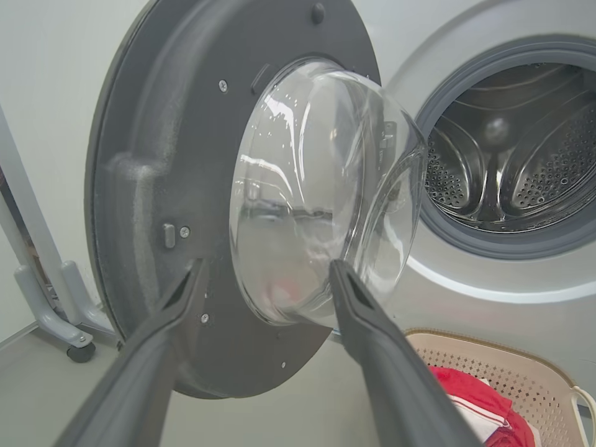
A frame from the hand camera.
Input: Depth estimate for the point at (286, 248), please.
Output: Around 24.9 centimeters
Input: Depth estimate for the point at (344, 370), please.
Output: Around 66.3 centimeters
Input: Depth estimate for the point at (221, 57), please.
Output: Around 19.2 centimeters
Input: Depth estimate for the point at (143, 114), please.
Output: Around 16.7 centimeters
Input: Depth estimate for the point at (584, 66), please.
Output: Around 39.9 centimeters
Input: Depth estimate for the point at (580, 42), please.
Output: Around 39.5 centimeters
